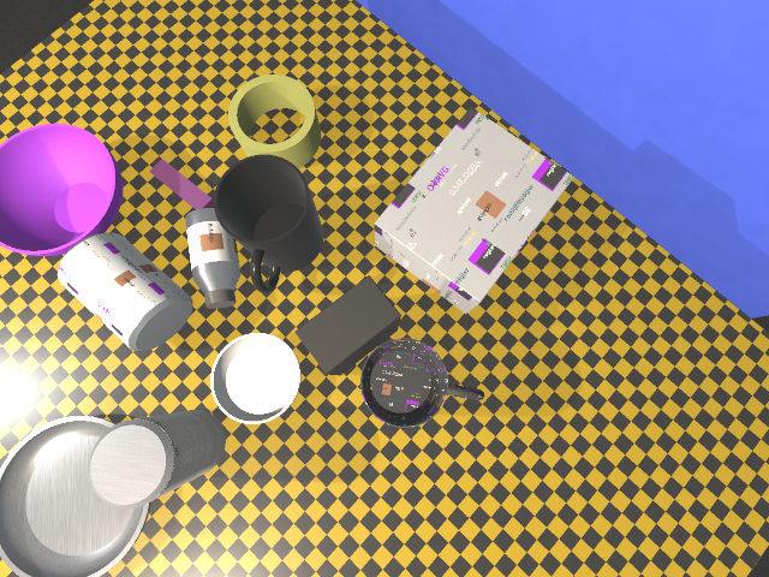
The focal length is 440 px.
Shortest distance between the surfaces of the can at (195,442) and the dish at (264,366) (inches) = 0.6
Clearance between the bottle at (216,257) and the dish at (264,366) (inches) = 1.5
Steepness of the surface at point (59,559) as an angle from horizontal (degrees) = 23
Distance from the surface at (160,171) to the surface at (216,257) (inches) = 5.6
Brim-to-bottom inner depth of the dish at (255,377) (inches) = 0.8
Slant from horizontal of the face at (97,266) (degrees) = 11
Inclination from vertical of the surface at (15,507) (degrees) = 61
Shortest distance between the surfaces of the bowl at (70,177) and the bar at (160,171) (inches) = 1.2
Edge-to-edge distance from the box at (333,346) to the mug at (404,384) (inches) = 0.3
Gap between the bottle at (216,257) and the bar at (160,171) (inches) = 0.5
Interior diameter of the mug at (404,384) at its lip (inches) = 2.8
